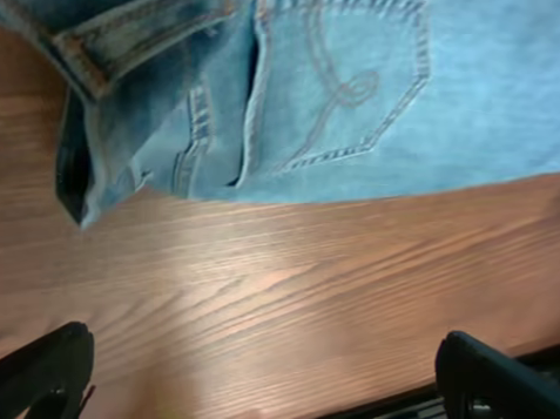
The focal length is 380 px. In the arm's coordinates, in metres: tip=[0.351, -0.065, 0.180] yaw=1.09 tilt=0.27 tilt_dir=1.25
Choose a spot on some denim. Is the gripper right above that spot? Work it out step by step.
Denim: at (379, 121)
Spot straight below the gripper: (194, 150)
Gap right in the image ≈ 0.130 m
Gap up in the image ≈ 0.018 m
Image right, in the arm's axes = (cos(yaw), sin(yaw)) = (cos(1.09), sin(1.09)) = (0.462, 0.887)
Image up, in the arm's axes = (-sin(yaw), cos(yaw)) = (-0.887, 0.462)
Move = gap right × image right + gap up × image up = 0.130 × (0.462, 0.887) + 0.018 × (-0.887, 0.462) = (0.044, 0.124) m
New position = tip + move = (0.351, -0.065) + (0.044, 0.124) = (0.395, 0.059) m
Length of the move = √(0.044² + 0.124²) = 0.132 m
Lined up (within 0.02 m)? 0.132 ≥ 0.02, so no
